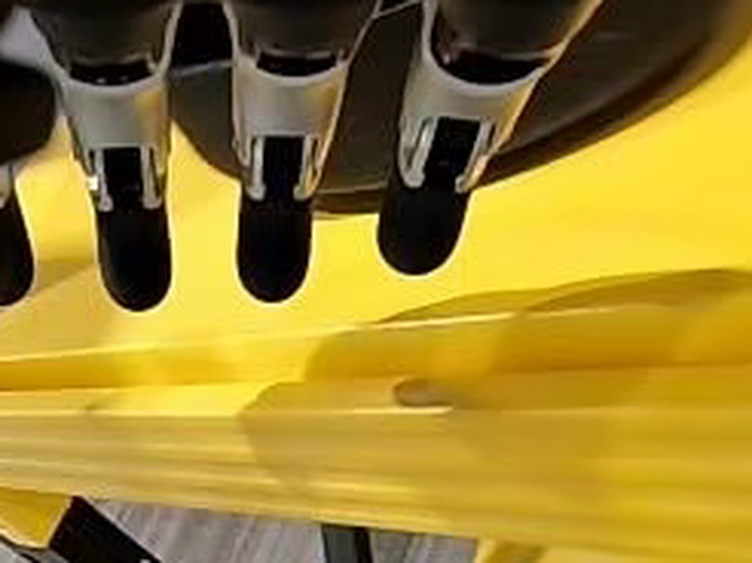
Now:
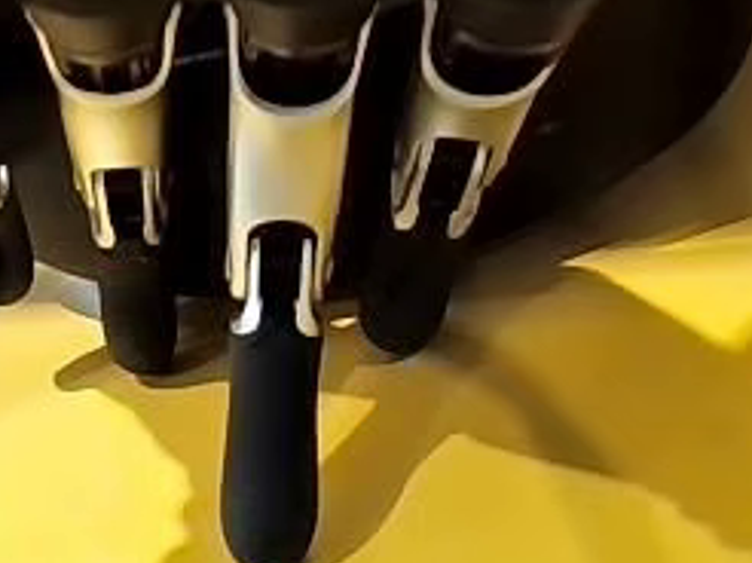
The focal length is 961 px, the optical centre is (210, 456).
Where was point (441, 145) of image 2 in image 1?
on the gripper
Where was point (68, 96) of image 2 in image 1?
on the gripper
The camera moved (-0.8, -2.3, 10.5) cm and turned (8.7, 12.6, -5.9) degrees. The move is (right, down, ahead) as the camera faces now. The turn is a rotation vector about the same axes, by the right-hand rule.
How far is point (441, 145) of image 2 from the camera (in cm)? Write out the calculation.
Same point in image 1: it moves with the camera, so can't triangulate
Depth ≈ 12.5 cm
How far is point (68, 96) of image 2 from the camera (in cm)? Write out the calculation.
Same point in image 1: it moves with the camera, so can't triangulate
Depth ≈ 12.8 cm
